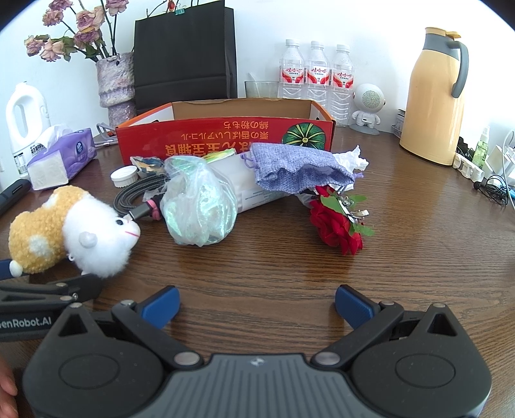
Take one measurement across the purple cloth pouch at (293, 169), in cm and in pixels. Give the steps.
Actual size: about 9.1 cm
Edge pixels: (252, 164), (355, 178)
Size in pixels = sqrt((355 - 252)^2 + (178 - 164)^2) = 104 px
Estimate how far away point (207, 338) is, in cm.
13.3
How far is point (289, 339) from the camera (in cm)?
13.3
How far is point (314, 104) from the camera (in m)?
0.421
